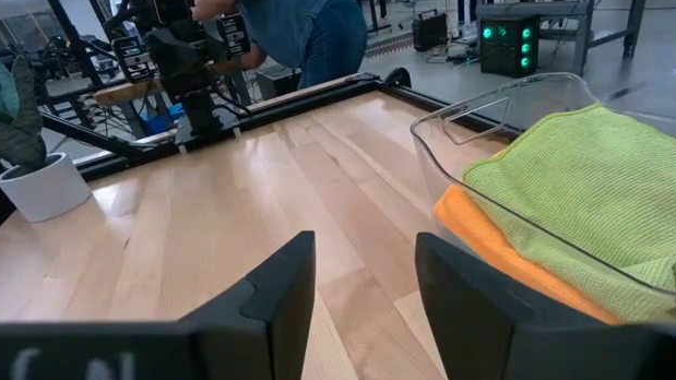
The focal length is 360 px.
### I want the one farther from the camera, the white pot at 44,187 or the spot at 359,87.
The spot at 359,87

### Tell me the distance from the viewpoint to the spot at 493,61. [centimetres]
338.5 cm

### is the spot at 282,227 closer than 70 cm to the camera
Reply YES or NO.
YES

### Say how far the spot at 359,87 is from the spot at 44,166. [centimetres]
58.1 cm

